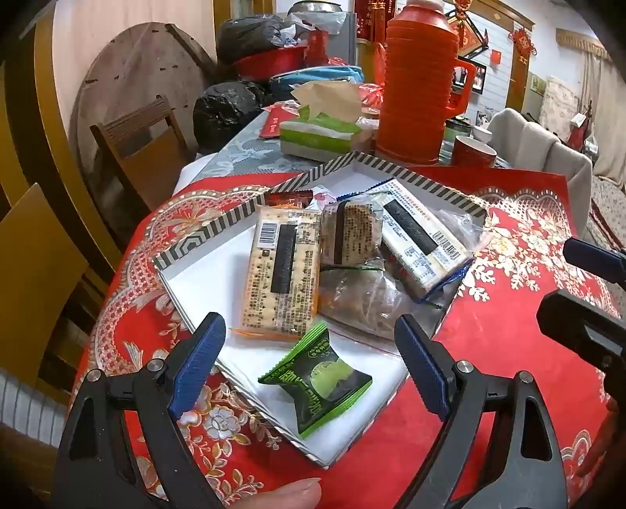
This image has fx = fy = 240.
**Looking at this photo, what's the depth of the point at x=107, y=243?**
Somewhere near 55.0cm.

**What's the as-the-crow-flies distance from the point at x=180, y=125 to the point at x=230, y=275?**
It's about 96.8cm.

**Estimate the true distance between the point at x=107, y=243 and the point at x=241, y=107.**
Just about 67.3cm.

